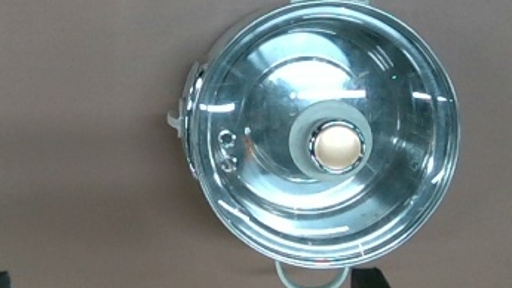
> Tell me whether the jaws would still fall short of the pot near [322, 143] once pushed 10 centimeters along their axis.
yes
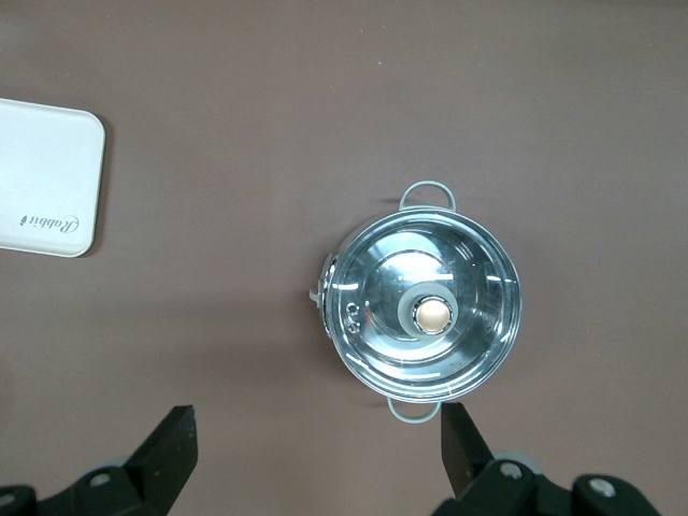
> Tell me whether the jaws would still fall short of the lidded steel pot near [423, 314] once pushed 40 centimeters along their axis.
no
